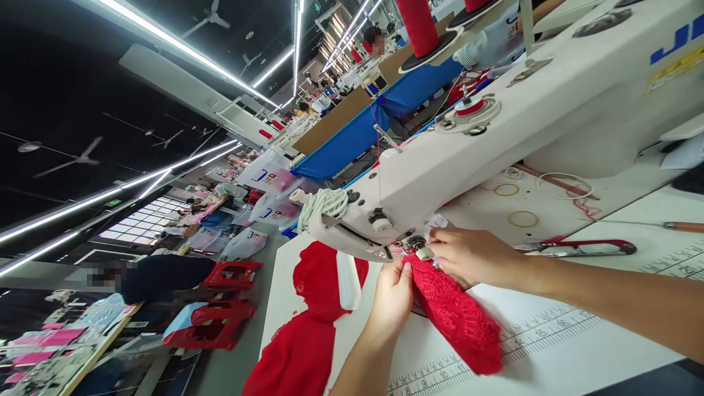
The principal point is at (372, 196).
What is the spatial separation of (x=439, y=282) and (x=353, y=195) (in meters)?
0.210

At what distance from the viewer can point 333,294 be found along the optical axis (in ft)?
1.074

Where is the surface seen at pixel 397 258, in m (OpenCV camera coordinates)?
(0.041, 0.135, 0.285)

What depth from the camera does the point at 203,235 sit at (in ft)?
13.737

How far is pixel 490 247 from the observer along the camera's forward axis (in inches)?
8.27

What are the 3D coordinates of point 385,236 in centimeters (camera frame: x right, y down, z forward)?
(1.5, 5.7, 18.7)

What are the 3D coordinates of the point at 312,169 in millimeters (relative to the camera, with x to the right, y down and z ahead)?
(-501, -302, 1493)

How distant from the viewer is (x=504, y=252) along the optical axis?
203mm

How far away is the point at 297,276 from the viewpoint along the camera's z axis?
374mm

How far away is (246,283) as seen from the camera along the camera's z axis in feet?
6.602

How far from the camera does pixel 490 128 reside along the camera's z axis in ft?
0.450

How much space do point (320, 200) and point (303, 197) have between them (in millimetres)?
20

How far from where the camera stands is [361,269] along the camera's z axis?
35.7cm

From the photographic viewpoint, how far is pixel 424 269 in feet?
0.908
